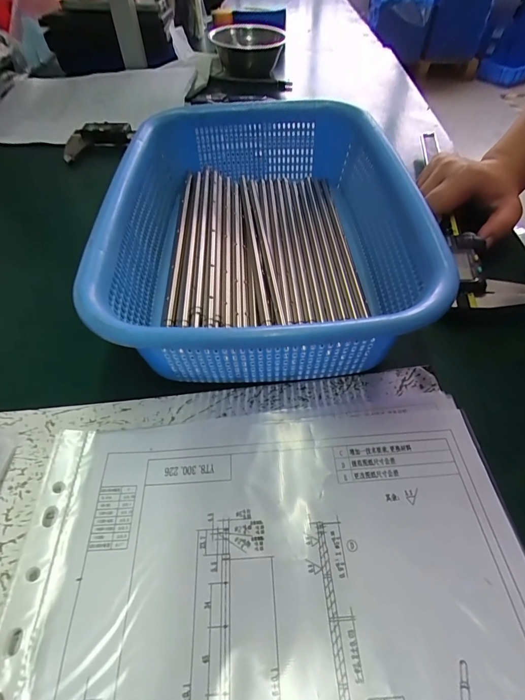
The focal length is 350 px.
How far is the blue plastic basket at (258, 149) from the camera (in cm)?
27.8
